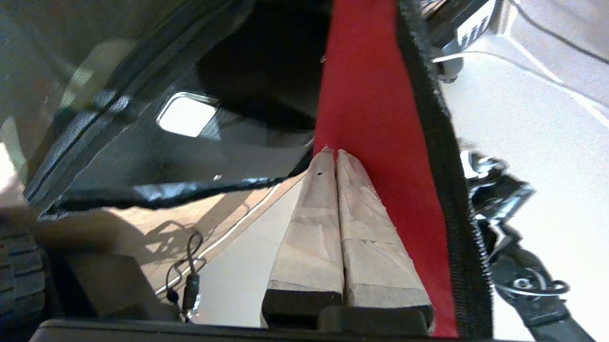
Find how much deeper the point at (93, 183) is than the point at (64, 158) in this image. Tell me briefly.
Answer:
Measured from the camera, the point at (93, 183) sits behind the point at (64, 158) by 0.038 m.
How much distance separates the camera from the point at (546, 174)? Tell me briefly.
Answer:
The distance between the lens and the point at (546, 174) is 0.645 m.
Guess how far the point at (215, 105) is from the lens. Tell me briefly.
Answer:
The range from the camera to the point at (215, 105) is 0.206 m.
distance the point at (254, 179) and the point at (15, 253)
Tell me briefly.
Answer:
The distance from the point at (254, 179) to the point at (15, 253) is 0.281 m.
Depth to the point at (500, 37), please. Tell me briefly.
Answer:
From where the picture was taken, the point at (500, 37) is about 0.704 m away.
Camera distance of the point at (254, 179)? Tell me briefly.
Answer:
In this image, the depth of the point at (254, 179) is roughly 0.358 m.
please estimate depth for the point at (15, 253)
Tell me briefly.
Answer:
Looking through the camera, the point at (15, 253) is about 0.348 m away.
